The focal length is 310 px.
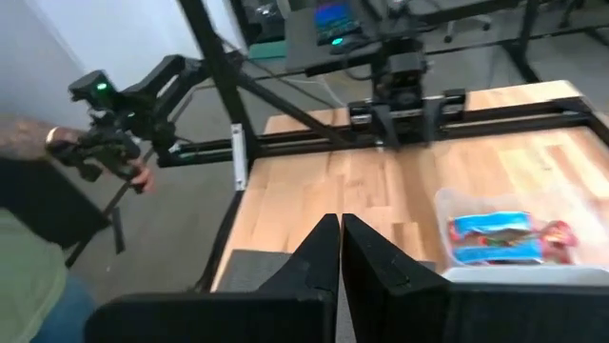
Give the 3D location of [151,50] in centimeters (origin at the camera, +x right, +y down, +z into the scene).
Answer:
(-140.9, -109.8, 274.6)

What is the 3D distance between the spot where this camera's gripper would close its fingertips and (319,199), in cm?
54.1

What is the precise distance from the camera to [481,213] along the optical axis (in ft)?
1.749

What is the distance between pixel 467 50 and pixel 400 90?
2756 mm

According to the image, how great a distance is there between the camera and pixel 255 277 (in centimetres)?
54.1

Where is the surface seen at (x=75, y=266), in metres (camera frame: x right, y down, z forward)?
(-1.416, 0.563, 1.852)

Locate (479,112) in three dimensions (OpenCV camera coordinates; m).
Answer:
(0.397, -0.141, 0.715)

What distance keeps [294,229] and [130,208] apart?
1.987 m

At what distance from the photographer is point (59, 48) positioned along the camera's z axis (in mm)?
2316

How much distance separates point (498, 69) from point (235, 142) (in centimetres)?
246.0

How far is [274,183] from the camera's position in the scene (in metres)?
0.716

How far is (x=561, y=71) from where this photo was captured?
2.166 m

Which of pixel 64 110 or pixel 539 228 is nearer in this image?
pixel 539 228

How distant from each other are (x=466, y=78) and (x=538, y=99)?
6.249ft

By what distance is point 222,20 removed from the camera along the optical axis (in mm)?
3314

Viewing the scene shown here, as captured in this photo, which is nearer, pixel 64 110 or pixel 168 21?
pixel 64 110

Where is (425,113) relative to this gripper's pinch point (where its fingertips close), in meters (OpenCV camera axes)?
(0.168, -0.109, 0.360)

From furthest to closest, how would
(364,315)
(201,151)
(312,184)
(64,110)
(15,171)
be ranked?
(64,110)
(15,171)
(201,151)
(312,184)
(364,315)

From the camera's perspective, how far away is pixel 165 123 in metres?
0.780

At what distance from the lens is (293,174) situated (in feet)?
2.373

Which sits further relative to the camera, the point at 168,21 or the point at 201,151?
the point at 168,21

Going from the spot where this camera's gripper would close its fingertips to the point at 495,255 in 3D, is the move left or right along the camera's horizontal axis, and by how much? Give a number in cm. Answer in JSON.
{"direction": "right", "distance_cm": 25.3}

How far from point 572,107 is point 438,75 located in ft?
6.710

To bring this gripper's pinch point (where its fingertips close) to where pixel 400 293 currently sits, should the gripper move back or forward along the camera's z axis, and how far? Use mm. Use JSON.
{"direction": "back", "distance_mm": 54}

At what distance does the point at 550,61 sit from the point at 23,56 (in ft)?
12.464

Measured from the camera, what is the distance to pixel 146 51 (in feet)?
8.898

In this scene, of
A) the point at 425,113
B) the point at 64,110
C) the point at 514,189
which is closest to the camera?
the point at 425,113
